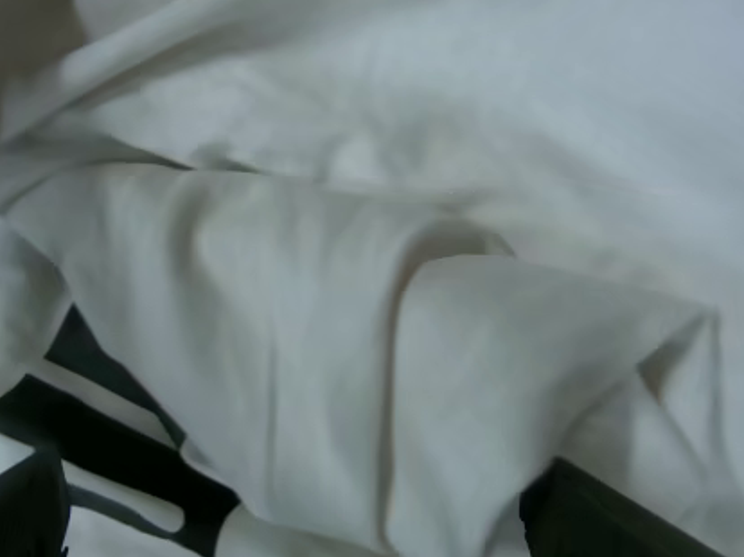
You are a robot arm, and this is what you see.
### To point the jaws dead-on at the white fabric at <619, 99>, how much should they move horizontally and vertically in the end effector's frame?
Right 0.068 meters / up 0.052 meters.

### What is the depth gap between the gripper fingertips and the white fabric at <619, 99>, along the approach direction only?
0.059 meters.

